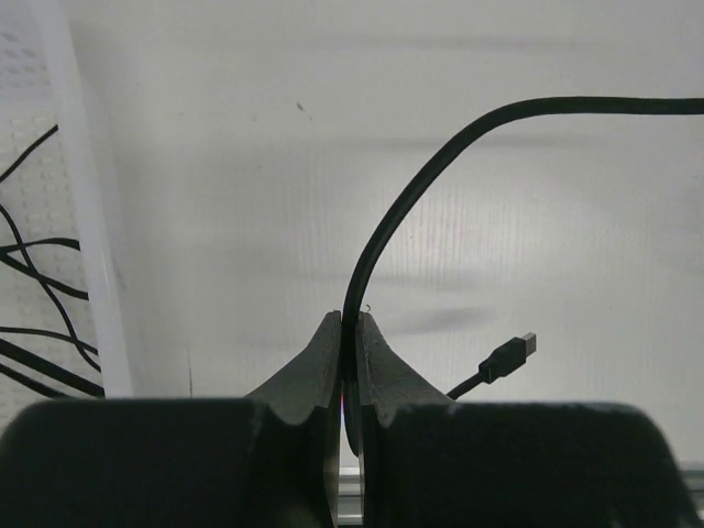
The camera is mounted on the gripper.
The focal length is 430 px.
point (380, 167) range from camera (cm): 30.7
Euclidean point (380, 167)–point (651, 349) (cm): 25.6
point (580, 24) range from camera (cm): 29.1
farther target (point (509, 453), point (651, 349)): point (651, 349)
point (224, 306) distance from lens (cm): 32.4
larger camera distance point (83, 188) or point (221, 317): point (221, 317)
